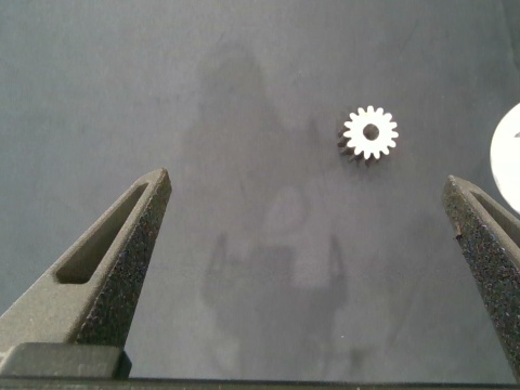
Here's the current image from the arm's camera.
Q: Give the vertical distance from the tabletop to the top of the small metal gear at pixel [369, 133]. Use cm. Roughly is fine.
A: It reaches 3 cm.
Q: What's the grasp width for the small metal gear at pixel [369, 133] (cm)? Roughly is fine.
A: I'd put it at 5 cm.
